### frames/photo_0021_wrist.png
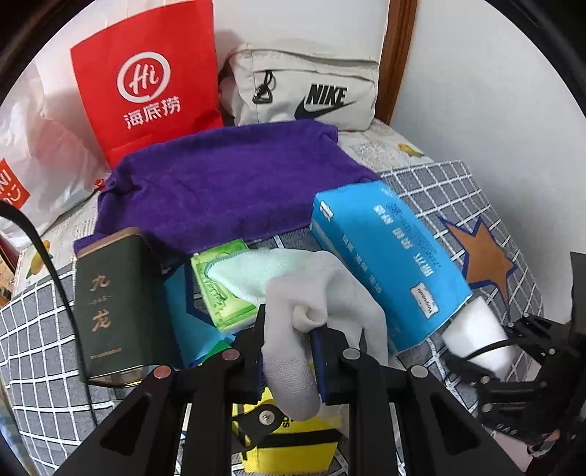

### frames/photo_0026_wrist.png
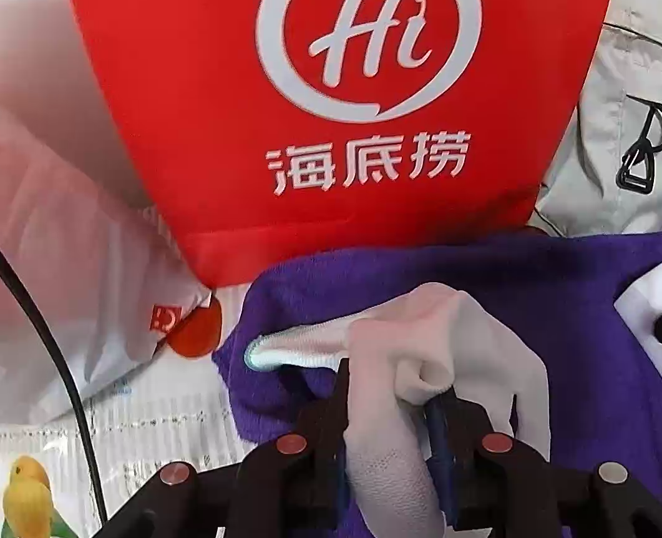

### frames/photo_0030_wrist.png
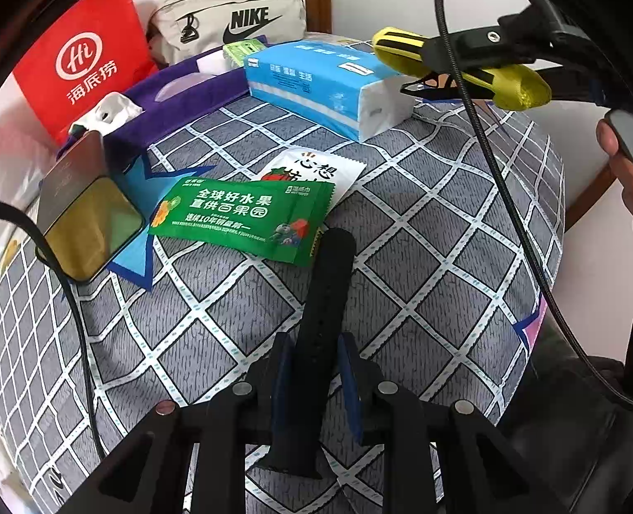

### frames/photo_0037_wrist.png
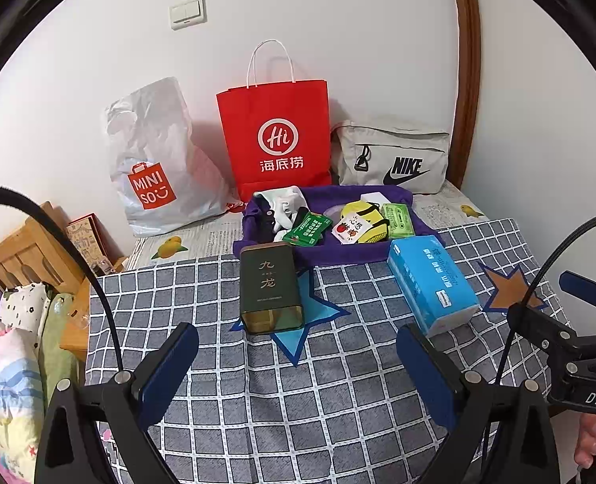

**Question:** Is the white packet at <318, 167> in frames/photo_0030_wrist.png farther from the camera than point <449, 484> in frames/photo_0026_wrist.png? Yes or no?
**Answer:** yes

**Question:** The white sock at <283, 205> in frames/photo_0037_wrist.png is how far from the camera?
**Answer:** 0.474 m

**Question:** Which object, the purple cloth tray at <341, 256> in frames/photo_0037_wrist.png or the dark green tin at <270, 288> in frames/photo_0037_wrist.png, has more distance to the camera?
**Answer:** the purple cloth tray

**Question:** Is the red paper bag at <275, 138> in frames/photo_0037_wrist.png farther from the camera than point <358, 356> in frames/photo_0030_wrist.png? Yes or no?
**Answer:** yes

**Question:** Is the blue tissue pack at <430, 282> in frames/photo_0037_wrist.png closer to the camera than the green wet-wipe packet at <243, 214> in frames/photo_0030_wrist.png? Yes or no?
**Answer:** no

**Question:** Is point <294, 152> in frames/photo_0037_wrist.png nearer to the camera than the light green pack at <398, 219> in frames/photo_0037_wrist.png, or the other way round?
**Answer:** the light green pack at <398, 219> in frames/photo_0037_wrist.png

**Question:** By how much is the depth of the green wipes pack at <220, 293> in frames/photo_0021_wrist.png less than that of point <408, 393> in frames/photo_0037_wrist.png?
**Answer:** 0.064 m

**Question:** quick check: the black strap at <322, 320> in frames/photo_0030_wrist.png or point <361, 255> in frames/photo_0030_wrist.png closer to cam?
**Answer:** the black strap at <322, 320> in frames/photo_0030_wrist.png

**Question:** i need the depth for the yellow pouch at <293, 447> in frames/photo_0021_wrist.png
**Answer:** 0.108 m

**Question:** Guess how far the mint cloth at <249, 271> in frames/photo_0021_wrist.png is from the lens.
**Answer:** 0.136 m

